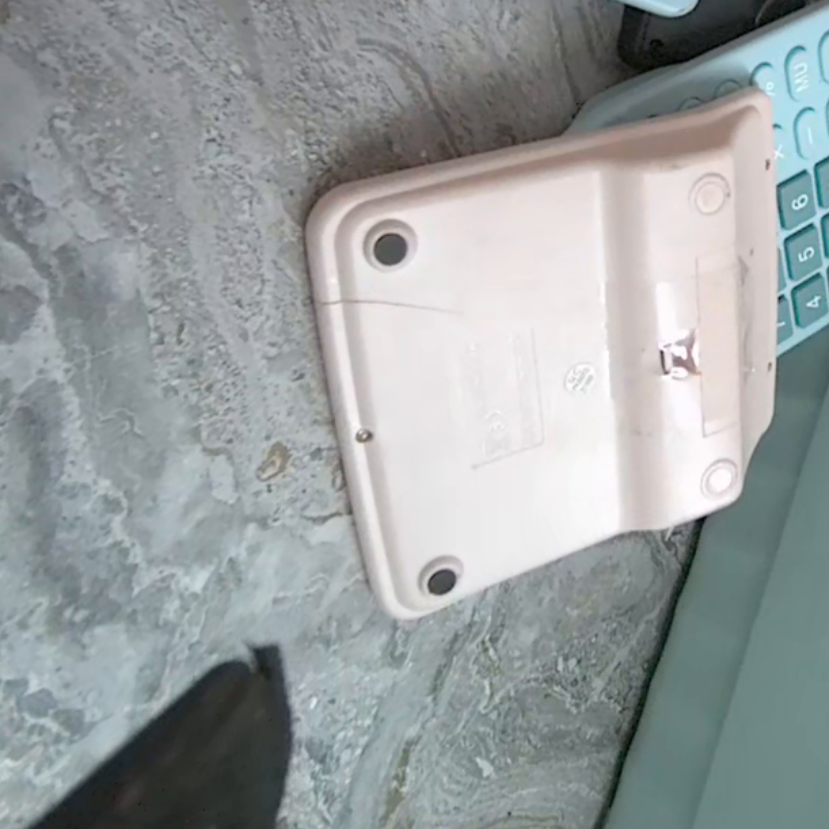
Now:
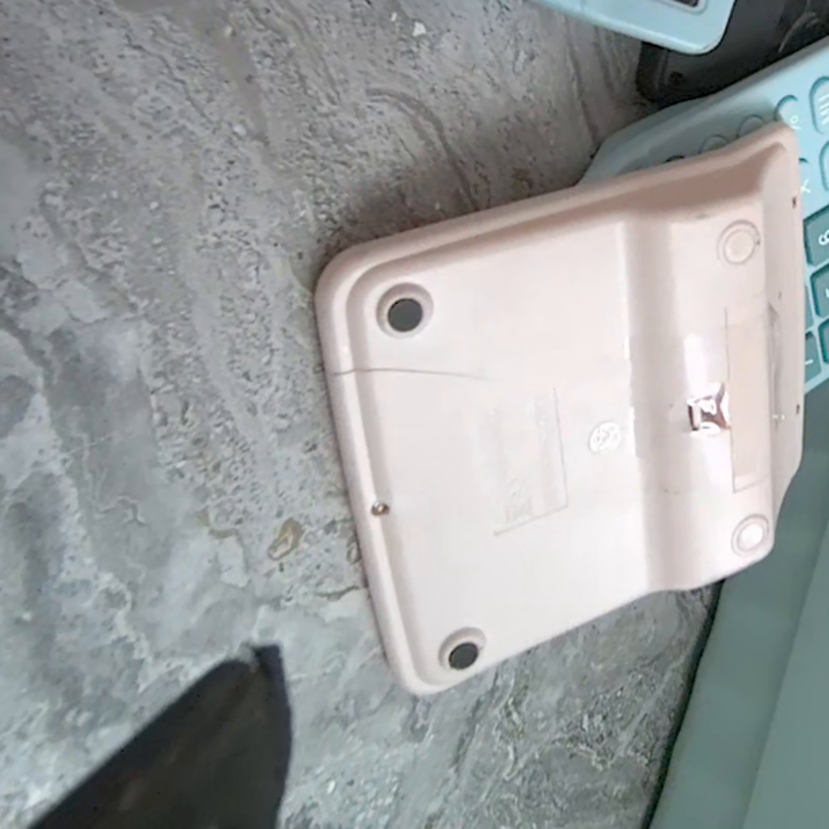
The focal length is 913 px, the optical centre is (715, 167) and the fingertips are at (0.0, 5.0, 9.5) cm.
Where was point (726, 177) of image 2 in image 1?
[699, 132]
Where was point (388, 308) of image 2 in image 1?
[374, 242]
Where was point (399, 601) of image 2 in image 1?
[381, 527]
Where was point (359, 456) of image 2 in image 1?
[344, 384]
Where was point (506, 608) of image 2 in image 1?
[483, 538]
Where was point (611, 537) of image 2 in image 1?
[585, 475]
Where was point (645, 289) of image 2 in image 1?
[619, 236]
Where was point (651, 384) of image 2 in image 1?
[625, 329]
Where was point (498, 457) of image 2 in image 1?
[477, 393]
